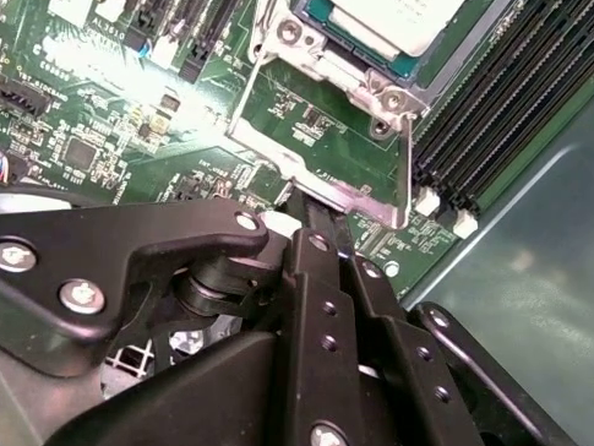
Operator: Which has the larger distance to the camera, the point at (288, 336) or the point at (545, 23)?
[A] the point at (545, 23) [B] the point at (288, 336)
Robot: [A]
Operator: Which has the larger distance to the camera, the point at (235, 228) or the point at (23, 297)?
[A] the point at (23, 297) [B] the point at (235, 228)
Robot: [B]
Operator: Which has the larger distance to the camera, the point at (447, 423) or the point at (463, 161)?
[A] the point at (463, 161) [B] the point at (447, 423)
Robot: [A]
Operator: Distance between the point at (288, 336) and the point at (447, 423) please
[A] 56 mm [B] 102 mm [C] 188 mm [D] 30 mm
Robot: [D]
